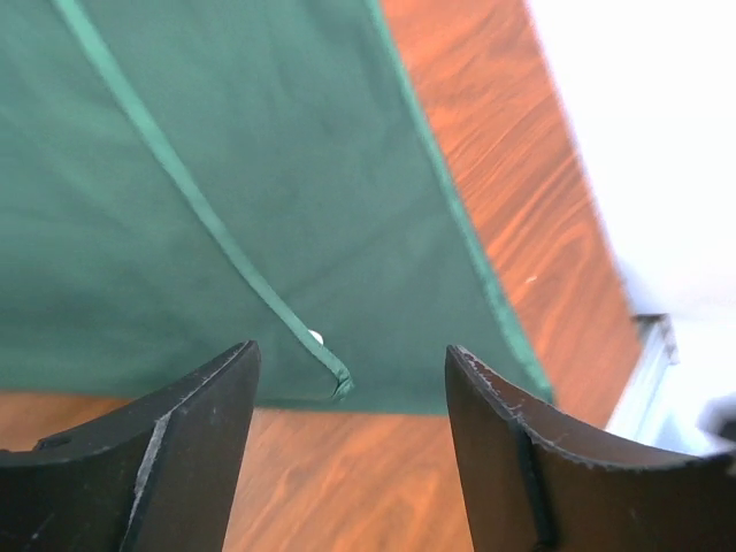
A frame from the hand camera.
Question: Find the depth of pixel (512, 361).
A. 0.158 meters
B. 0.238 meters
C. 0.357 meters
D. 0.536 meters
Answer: C

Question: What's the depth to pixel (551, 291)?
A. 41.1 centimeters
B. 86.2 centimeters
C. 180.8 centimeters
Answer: A

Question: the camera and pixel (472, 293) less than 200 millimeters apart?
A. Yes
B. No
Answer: B

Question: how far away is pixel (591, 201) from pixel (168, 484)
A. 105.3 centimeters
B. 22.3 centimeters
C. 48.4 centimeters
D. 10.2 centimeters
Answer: C

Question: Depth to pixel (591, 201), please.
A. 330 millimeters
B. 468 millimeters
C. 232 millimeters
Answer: B

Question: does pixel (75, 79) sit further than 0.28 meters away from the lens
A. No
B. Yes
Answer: A

